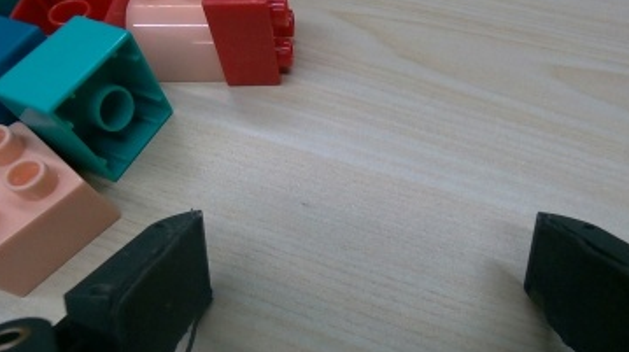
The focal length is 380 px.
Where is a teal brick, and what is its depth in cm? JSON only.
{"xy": [86, 95], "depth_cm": 10.2}
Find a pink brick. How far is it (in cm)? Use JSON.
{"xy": [16, 205], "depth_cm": 9.2}
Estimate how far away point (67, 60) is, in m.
0.10
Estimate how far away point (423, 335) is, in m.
0.10
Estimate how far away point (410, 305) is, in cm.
9.9
